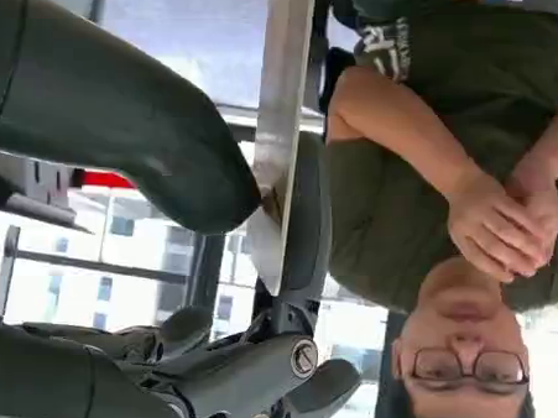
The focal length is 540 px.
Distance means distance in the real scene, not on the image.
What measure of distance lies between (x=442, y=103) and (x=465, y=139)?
7.7 cm

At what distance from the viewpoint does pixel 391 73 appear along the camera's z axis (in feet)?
3.119

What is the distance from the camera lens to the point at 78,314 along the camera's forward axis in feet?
12.351

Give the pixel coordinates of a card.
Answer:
(282,113)

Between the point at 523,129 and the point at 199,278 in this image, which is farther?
the point at 199,278

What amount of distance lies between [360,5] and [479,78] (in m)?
0.236

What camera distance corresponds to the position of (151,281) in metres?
3.741

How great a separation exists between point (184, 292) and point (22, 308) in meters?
1.227

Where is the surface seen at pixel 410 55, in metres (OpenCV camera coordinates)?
(0.220, -0.259, 0.926)

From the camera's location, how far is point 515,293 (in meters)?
0.849

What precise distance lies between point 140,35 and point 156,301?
6.170ft

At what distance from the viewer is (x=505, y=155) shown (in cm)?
83.1

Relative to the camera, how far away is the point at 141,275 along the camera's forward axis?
3747mm

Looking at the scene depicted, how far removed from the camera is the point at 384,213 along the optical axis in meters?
0.879

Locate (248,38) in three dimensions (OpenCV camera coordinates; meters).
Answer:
(-0.142, -0.761, 2.444)

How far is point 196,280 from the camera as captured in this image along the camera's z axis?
3582 millimetres
